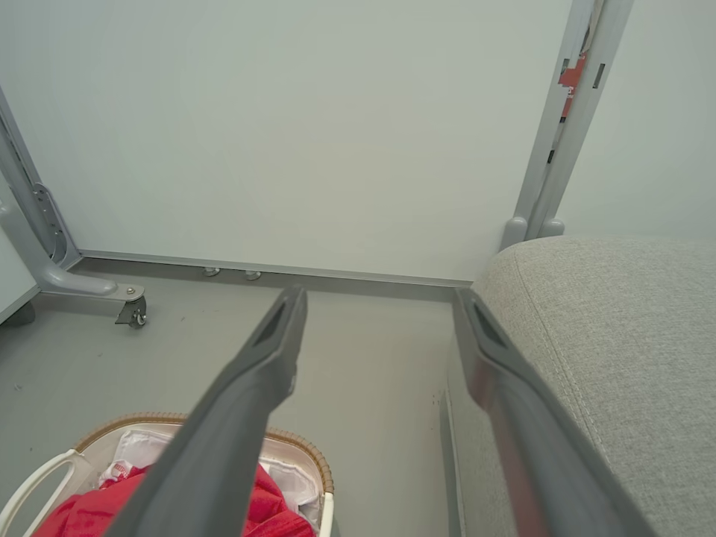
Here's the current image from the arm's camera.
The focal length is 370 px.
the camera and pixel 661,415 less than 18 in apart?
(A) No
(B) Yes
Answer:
(B) Yes
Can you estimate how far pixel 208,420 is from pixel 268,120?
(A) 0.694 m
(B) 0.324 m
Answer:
(A) 0.694 m
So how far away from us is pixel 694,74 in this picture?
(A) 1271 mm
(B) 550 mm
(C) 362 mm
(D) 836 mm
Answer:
(B) 550 mm
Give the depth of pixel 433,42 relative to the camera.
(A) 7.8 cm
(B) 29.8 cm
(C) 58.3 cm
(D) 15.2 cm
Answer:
(C) 58.3 cm
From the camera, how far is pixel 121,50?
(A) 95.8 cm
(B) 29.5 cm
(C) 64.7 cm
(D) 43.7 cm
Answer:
(C) 64.7 cm
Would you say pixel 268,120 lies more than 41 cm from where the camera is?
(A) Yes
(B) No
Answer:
(A) Yes
